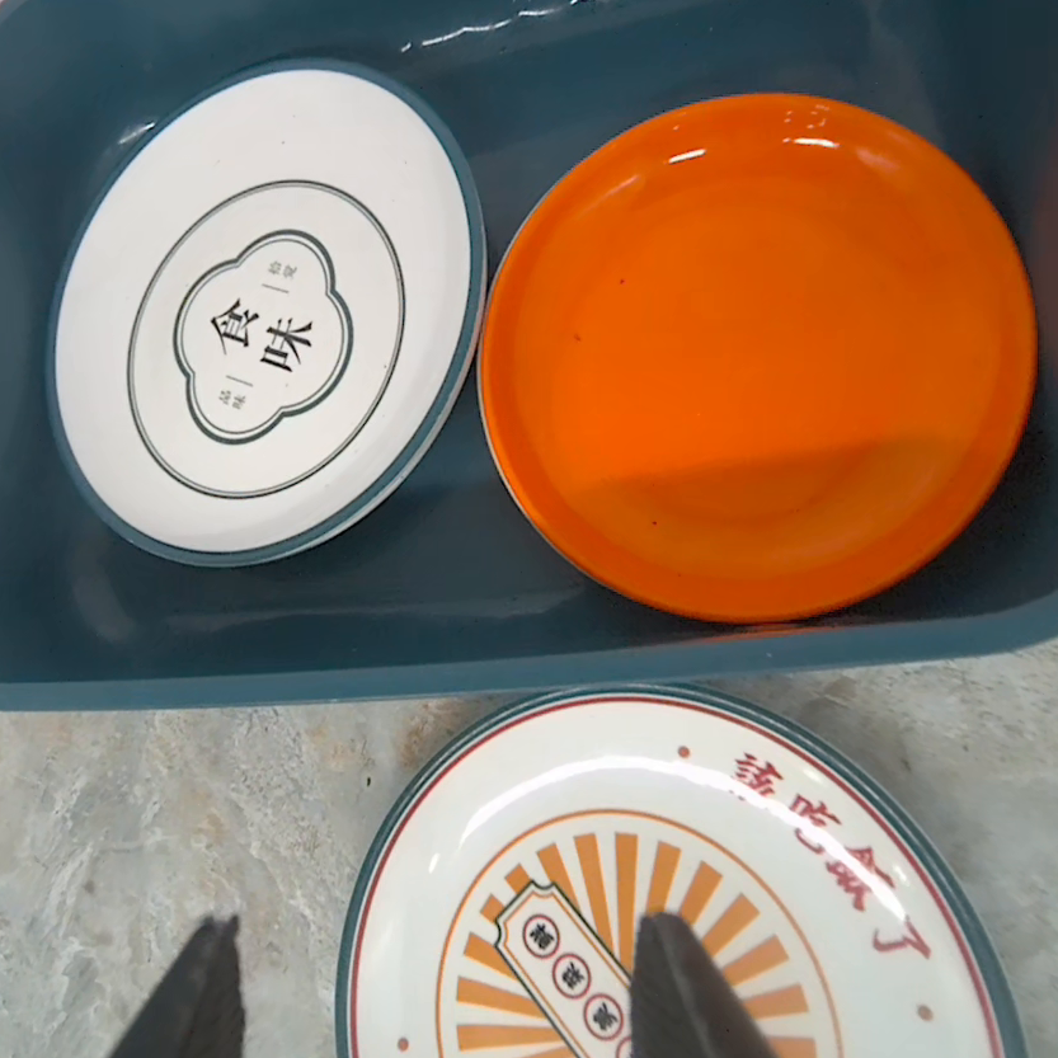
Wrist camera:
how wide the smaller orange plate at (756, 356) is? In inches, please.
Probably around 5.9 in.
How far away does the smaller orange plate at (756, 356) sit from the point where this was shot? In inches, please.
Approximately 10.1 in.
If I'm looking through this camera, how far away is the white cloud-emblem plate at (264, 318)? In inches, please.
12.4 in, roughly.
